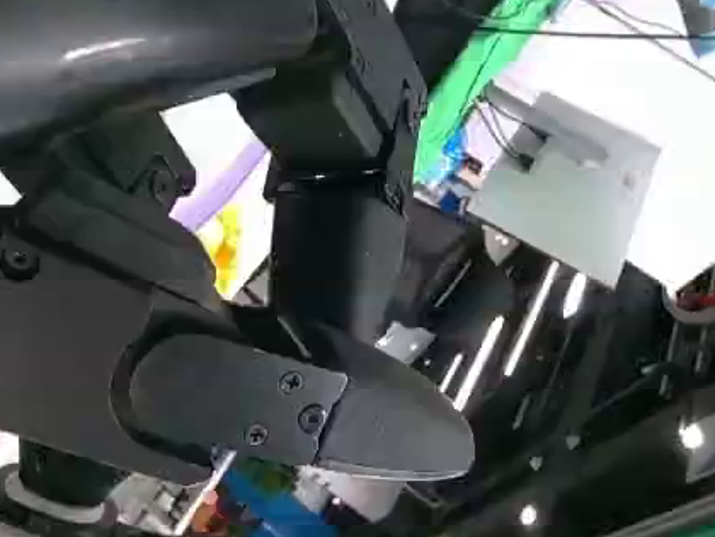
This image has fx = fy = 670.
What distance separates the spot at pixel (560, 230) from the camera? Roughly is fine. Tell me briefly. -> 1.5 metres.
How far is the spot at pixel (606, 103) from where the picture was taken? Roughly is fine. Tell me briefly. -> That's 2.3 metres.
Work out which of the spot at pixel (225, 108) and the spot at pixel (451, 229) is closer to the camera. Tell me briefly. -> The closer one is the spot at pixel (225, 108).
Of the spot at pixel (494, 12) and the spot at pixel (87, 493), which sits deeper in the scene? Tell me briefly. -> I'd go with the spot at pixel (494, 12).
